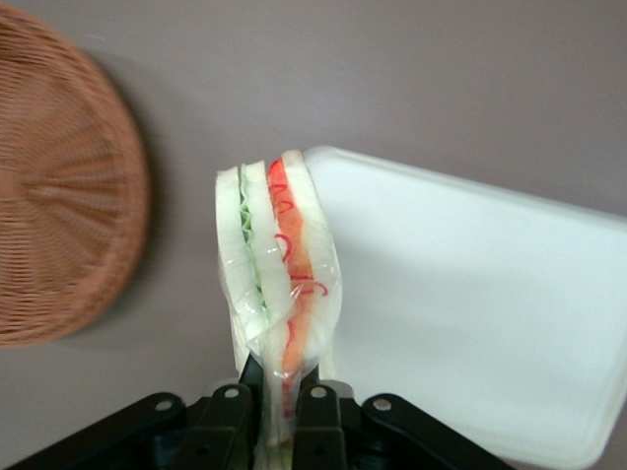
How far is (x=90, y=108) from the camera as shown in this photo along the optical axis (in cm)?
34.5

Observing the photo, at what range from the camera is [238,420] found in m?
0.102

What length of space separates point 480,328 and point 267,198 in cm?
30.4

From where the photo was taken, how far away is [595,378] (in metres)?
0.388

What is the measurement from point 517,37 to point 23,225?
0.493 metres

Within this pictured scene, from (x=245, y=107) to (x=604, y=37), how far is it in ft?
1.076

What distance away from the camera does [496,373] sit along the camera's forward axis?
15.39 inches

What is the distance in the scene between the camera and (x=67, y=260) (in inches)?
14.67

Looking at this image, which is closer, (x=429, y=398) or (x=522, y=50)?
(x=522, y=50)

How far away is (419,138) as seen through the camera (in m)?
0.359

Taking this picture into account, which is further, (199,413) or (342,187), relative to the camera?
(342,187)

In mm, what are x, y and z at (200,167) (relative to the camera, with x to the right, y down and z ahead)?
(-108, -64, 368)

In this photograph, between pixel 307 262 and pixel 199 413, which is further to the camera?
pixel 307 262

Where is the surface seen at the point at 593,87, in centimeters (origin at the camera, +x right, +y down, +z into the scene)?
(25.6, -13.5, 34.8)

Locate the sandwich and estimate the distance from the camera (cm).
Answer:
[278,257], 15.6 cm

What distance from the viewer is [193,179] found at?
0.370 m

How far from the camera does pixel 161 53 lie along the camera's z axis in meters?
0.353

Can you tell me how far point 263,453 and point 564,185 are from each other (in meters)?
0.370

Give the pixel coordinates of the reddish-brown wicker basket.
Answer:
(56, 196)
